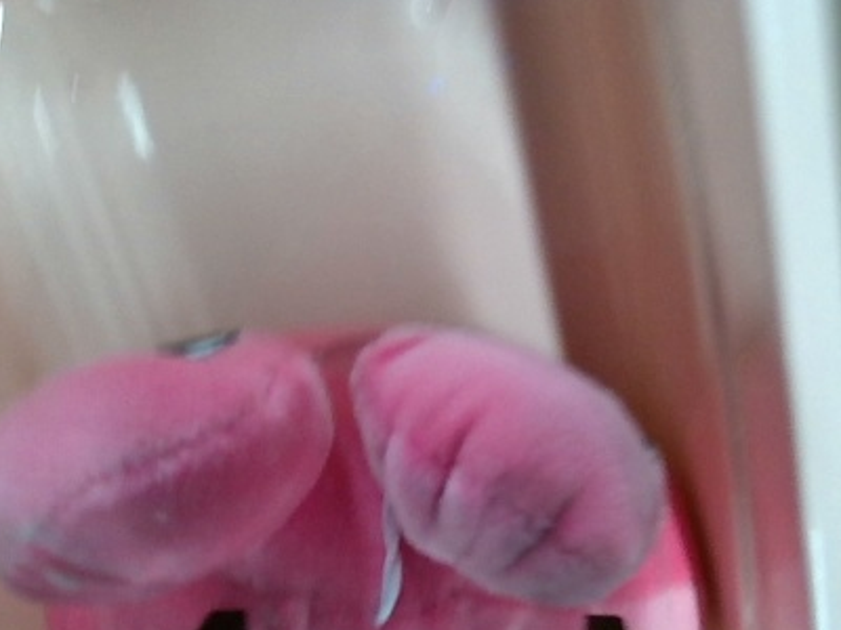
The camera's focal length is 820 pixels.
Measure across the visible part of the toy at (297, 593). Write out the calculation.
Actual span ≈ 14.4 cm
Edge pixels: (22, 593), (696, 593)
Span in the image = 696 − 22 = 674 px
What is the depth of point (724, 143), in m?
0.261
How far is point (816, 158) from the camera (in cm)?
26.3
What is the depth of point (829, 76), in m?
0.254
